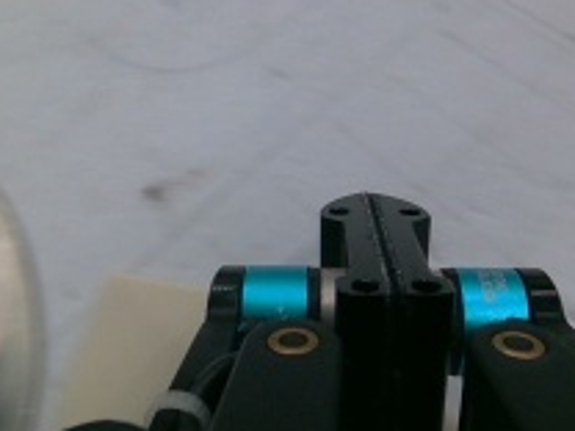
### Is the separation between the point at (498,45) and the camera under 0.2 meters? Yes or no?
yes

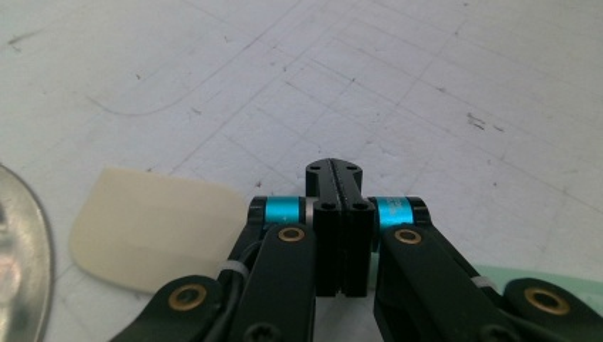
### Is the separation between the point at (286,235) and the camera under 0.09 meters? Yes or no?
yes

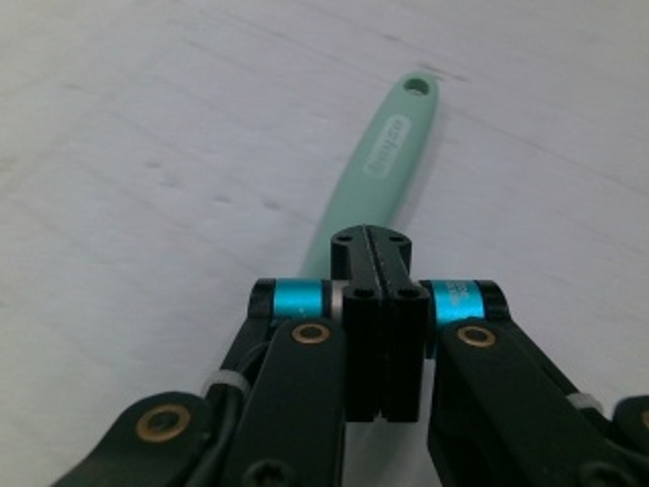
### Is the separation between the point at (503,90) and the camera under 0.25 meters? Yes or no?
yes

